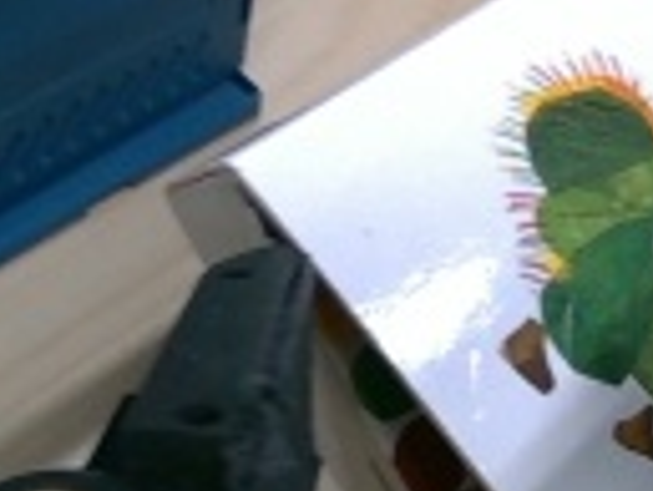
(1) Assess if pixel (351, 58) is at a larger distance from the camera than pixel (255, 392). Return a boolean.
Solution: true
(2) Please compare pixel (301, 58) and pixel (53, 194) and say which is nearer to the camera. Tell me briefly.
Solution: Comparing how far pixel (301, 58) and pixel (53, 194) are from the camera, the nearer is pixel (53, 194).
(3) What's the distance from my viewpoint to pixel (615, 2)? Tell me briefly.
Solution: From the viewpoint of this photo, pixel (615, 2) is 13.1 cm away.
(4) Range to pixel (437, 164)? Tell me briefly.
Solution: The range from the camera to pixel (437, 164) is 11.5 cm.
